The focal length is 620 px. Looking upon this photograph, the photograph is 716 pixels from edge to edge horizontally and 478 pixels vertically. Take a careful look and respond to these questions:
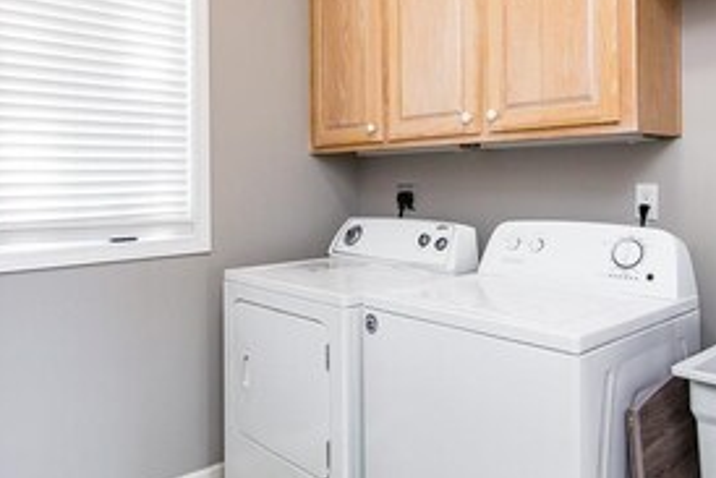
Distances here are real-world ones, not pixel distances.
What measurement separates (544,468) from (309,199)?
178cm

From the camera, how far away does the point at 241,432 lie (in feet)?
8.06

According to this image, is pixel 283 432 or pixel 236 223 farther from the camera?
pixel 236 223

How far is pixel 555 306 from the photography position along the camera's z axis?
161cm

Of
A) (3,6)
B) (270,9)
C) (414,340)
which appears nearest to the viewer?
(414,340)

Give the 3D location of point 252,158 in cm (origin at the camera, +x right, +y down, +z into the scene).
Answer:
(-45, -37, 271)

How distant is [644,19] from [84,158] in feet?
6.38

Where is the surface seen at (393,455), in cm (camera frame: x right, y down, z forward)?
(11, 58, 181)

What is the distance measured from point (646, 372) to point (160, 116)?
1.93 m

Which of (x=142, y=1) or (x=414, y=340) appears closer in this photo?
(x=414, y=340)

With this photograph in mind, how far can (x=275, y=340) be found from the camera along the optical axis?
7.26 ft

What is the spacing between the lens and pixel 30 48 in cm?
214

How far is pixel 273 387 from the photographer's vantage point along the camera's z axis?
2.25m

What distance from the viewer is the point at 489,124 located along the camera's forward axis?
2.05m

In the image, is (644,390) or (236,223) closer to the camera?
(644,390)

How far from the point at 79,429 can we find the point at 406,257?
1320mm

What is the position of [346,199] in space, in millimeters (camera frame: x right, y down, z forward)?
(-45, -215, 3093)

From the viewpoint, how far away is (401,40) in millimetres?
2332

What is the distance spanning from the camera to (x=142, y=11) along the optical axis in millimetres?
2371

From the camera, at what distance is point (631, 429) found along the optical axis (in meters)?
1.38

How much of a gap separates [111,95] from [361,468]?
62.5 inches

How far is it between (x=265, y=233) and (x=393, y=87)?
2.87ft

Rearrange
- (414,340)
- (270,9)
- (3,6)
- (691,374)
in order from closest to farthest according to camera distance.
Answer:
(691,374) < (414,340) < (3,6) < (270,9)
